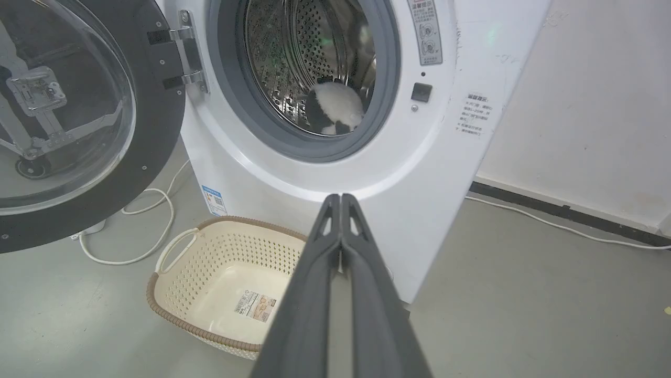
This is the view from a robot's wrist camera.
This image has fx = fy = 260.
1. With the spot at column 536, row 74 as zero, what's the depth of the spot at column 499, row 203?
[A] 0.414 m
[B] 0.211 m
B
2. Could you estimate how far the spot at column 550, row 275 is from the camera?
[A] 0.166 m
[B] 1.347 m
[C] 0.671 m
[D] 0.334 m
C
3. Which one's nearer, the spot at column 164, row 207 or the spot at column 381, row 114?
[A] the spot at column 381, row 114
[B] the spot at column 164, row 207
A
4. Distance from camera: which is greater, the spot at column 231, row 333 or the spot at column 520, row 46?
[A] the spot at column 231, row 333
[B] the spot at column 520, row 46
A
5. I'm wondering how far the spot at column 231, row 333 is from the spot at column 164, row 207.
[A] 0.509 m
[B] 1.029 m
[C] 2.081 m
[D] 4.209 m
A
6. What is the direct line distance between the spot at column 520, row 46 and the spot at column 381, row 114?
[A] 0.327 m
[B] 0.174 m
[C] 0.093 m
B
